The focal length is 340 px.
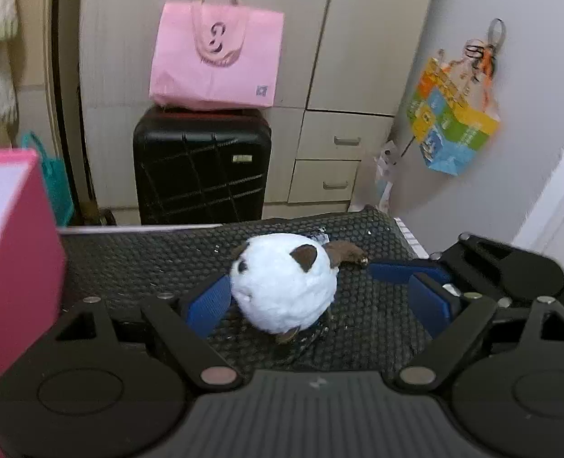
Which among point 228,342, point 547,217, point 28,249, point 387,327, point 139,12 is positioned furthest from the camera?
point 139,12

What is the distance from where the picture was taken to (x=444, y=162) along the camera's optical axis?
0.755 metres

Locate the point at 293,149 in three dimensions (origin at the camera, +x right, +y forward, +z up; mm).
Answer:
(35, 1107, 264)

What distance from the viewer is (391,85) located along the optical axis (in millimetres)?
1025

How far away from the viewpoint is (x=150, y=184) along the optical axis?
803mm

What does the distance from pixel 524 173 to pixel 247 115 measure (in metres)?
0.699

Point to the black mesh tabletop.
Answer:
(139, 263)

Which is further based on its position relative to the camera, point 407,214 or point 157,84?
point 407,214

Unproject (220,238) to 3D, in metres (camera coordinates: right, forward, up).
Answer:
(-0.059, 0.320, -0.009)

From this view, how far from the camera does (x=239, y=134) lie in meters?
0.793

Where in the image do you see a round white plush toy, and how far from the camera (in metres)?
(284, 282), 0.218 metres

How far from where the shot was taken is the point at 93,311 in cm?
8.5

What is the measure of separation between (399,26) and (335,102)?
33.3 cm

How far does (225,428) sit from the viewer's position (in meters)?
0.046

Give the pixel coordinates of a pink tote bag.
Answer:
(216, 55)

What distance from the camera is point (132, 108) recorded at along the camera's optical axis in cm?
87.3

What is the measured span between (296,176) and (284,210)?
15.1cm

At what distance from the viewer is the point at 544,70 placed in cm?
50.0

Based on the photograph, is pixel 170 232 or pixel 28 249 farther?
pixel 170 232

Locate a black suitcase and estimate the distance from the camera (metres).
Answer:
(203, 168), 0.808 metres

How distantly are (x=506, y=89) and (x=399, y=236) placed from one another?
0.580 meters
